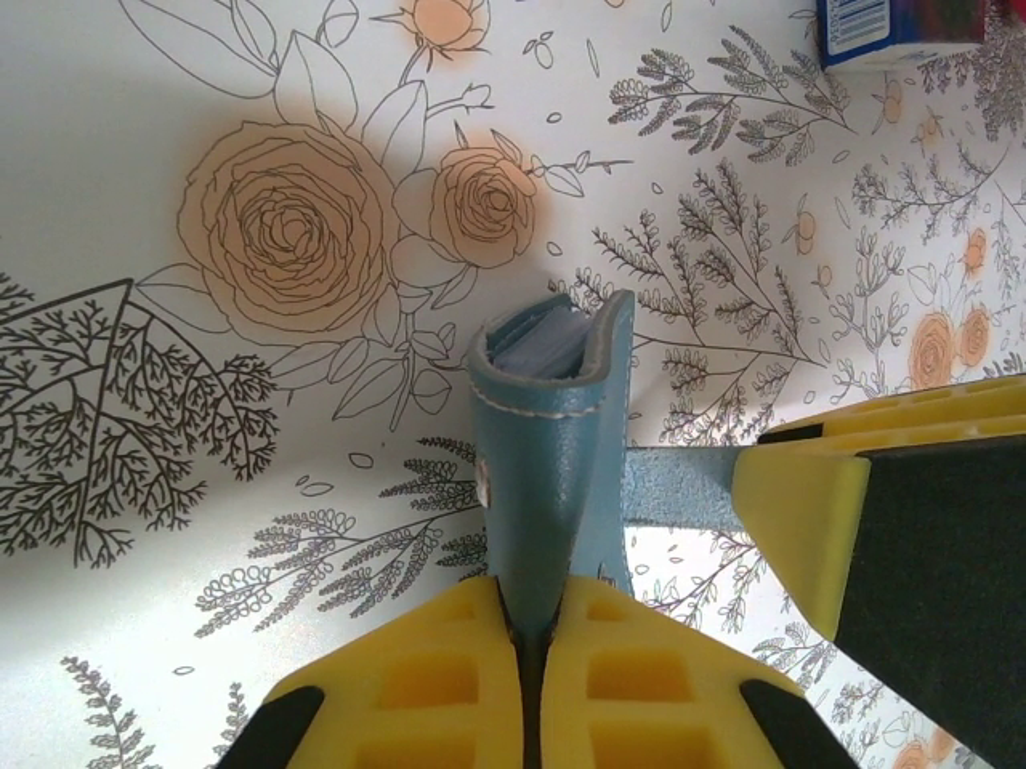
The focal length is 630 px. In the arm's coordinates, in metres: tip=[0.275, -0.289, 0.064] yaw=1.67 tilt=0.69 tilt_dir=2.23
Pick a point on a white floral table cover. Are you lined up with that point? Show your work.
White floral table cover: at (273, 204)
Going straight down, the gripper lands at: (398, 528)
Error right in the picture ≈ -0.023 m
Error up in the picture ≈ 0.067 m
Picture right, in the arm's axes = (cos(yaw), sin(yaw)) = (cos(1.67), sin(1.67)) = (-0.099, 0.995)
Picture up, in the arm's axes = (-sin(yaw), cos(yaw)) = (-0.995, -0.099)
Move = error right × picture right + error up × picture up = -0.023 × (-0.099, 0.995) + 0.067 × (-0.995, -0.099) = (-0.064, -0.030) m
Goal = tip + move = (0.275, -0.289) + (-0.064, -0.030) = (0.211, -0.319) m
Length of the move = √((-0.064)² + (-0.030)²) = 0.071 m
Lined up (within 0.02 m)? 0.071 ≥ 0.02, so no
